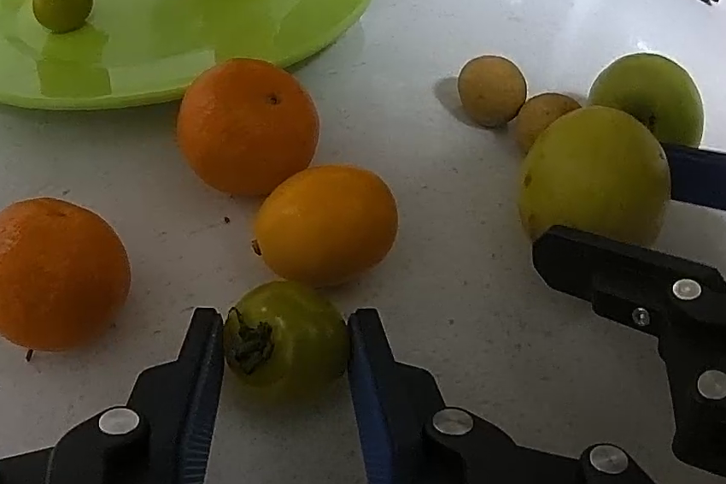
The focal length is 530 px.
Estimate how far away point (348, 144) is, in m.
0.182
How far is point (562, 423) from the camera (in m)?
0.118
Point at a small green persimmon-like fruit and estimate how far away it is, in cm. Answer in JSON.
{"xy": [289, 343], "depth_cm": 10.7}
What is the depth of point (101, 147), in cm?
17.8
